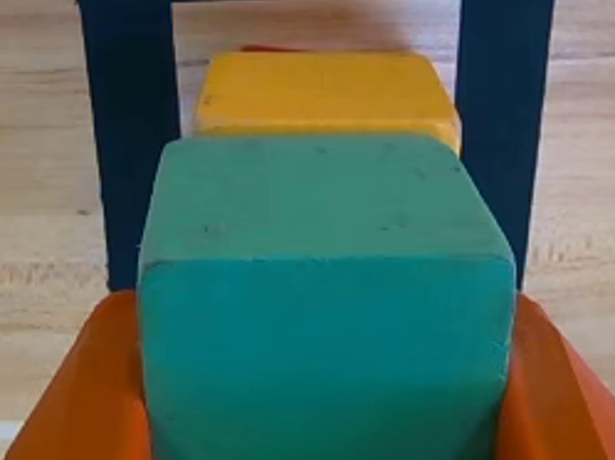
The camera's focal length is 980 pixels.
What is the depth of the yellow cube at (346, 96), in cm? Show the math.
Actual size ≈ 4.0 cm
Endpoints: (207, 88), (451, 102)
Apparent size = √((451 - 207)² + (102 - 88)²) = 244 px
Depth = focal length · actual size / apparent size = 980 · 4.0 / 244 = 16.1 cm
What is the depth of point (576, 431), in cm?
10.5
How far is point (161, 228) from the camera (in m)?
0.111
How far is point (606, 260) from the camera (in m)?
0.235
